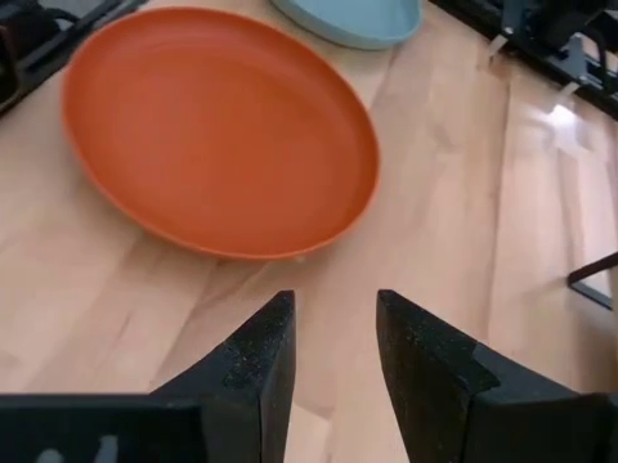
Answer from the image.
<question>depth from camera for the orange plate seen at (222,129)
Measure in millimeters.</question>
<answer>~273 millimeters</answer>
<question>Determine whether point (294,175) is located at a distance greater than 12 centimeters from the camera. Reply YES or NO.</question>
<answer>YES</answer>
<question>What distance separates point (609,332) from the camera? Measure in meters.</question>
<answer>~0.334 meters</answer>
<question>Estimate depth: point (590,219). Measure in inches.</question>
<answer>~15.8 inches</answer>
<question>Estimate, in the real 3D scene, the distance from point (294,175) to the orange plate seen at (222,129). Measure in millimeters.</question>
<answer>~56 millimeters</answer>
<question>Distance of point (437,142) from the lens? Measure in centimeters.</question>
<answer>~36.9 centimeters</answer>
